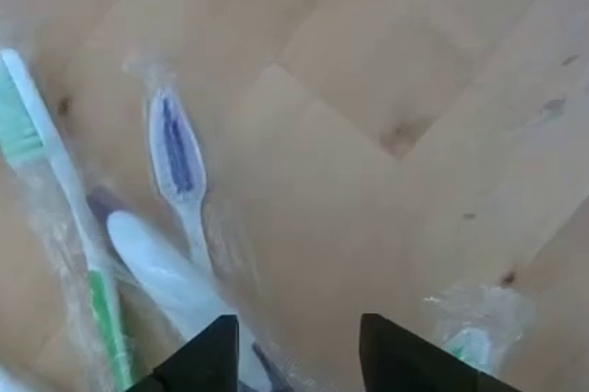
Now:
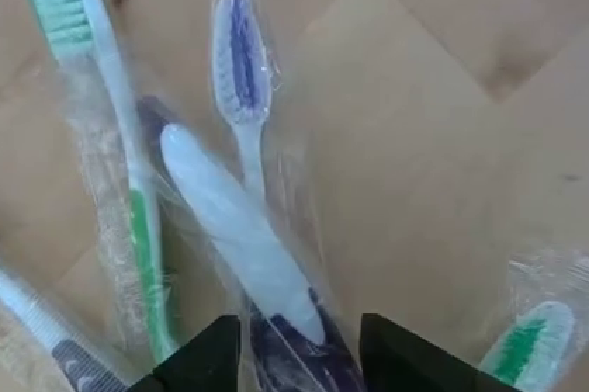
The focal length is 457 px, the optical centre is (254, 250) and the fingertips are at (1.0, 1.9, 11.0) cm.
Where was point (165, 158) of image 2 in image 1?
[114, 242]
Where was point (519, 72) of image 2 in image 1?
[412, 133]
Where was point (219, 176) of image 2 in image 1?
[167, 253]
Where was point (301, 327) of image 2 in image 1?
[248, 380]
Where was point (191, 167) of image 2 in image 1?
[136, 252]
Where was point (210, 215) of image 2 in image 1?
[160, 289]
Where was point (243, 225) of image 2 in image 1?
[192, 294]
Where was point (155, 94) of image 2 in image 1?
[102, 185]
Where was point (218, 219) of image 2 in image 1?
[168, 292]
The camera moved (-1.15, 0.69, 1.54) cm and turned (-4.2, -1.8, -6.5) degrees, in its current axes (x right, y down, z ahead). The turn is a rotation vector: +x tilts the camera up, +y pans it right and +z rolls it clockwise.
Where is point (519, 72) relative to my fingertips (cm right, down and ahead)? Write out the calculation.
In image 1: (412, 133)
Lens distortion: small
Corrected for the turn = (412, 133) rotated by (4.2, 1.8, 6.5) degrees = (446, 115)
Parallax in x = 446 - 519 = -73 px
Pixels from centre = 446 - 254 = 192 px
Depth = (focal length · move right - pixels from centre · move ahead) / parallax = (457 · (-1.15) - 192 · 1.54) / (-73) = (-525.55 - 295.68) / (-73) = -821.23 / (-73) = 11.2 cm
Right of the camera ≈ 6.6 cm
Down from the camera ≈ -4.5 cm
Offset = (right, down, depth) - fingertips = (6.6, -4.5, 11.2) - (1.0, 1.9, 11.0) = (5.6, -6.4, 0.2) cm
Between the fingers? no
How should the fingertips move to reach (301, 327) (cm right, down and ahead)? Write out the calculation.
In image 1: (248, 380)
Lens distortion: small
Corrected for the turn = (248, 380) rotated by (4.2, 1.8, 6.5) degrees = (250, 344)
Parallax in x = 250 - 301 = -51 px
Pixels from centre = 250 - 254 = -4 px
Depth = (focal length · move right - pixels from centre · move ahead) / parallax = (457 · (-1.15) - (-4) · 1.54) / (-51) = (-525.55 - (-6.16)) / (-51) = -519.39 / (-51) = 10.2 cm
Right of the camera = (x - centre x) · depth / focal length = (301 - 254) · 10.2 / 457 = 1.0 cm
Down from the camera = (y - centre y) · depth / focal length = (327 - 250) · 10.2 / 457 = 1.7 cm
Offset = (right, down, depth) - fingertips = (1.0, 1.7, 10.2) - (1.0, 1.9, 11.0) = (0.0, -0.2, -0.8) cm
Between the fingers? yes
